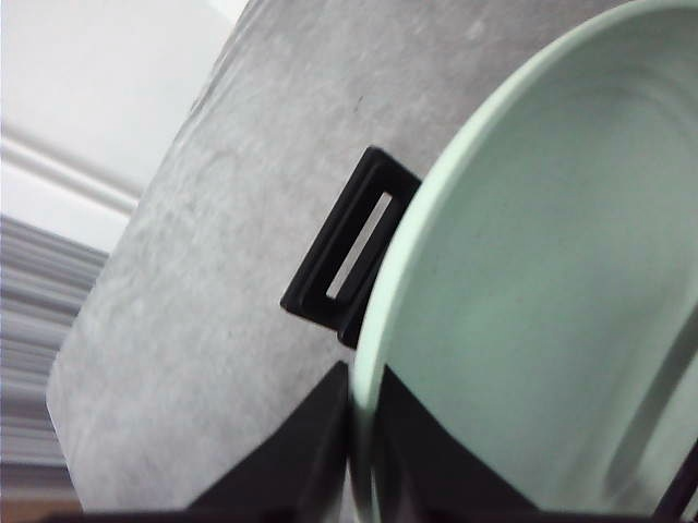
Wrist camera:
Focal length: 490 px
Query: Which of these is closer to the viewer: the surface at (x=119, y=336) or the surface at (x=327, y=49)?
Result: It looks like the surface at (x=327, y=49) is nearer.
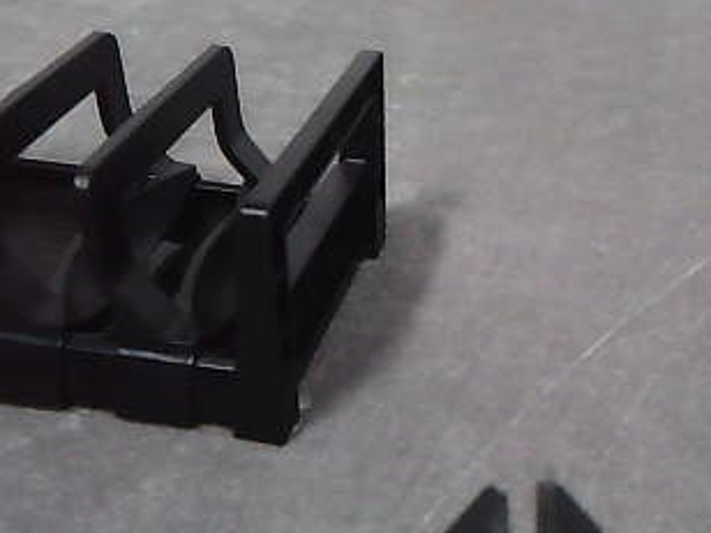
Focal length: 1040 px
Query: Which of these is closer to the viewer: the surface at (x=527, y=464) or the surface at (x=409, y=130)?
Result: It looks like the surface at (x=527, y=464) is nearer.
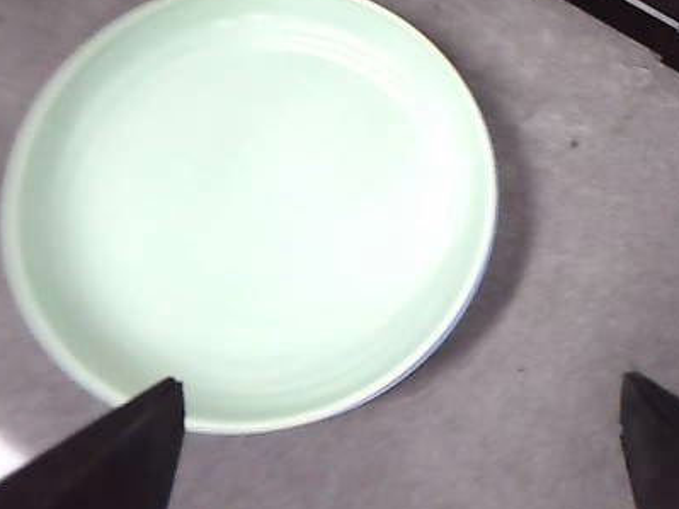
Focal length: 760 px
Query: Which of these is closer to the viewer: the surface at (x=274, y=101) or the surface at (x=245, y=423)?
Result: It looks like the surface at (x=245, y=423) is nearer.
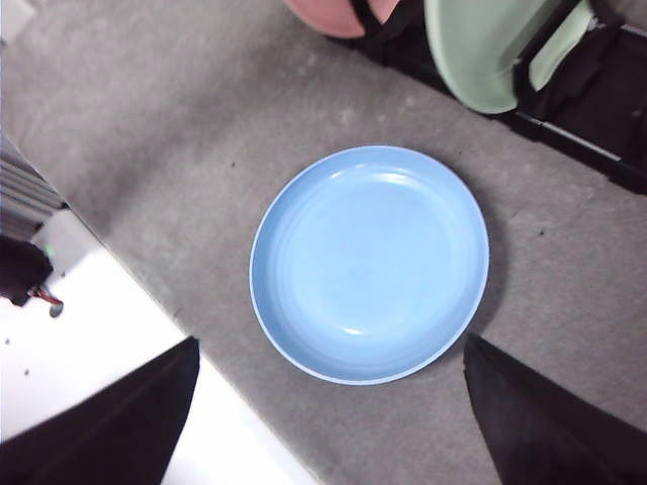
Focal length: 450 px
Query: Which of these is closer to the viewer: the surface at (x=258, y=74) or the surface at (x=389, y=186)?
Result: It looks like the surface at (x=389, y=186) is nearer.
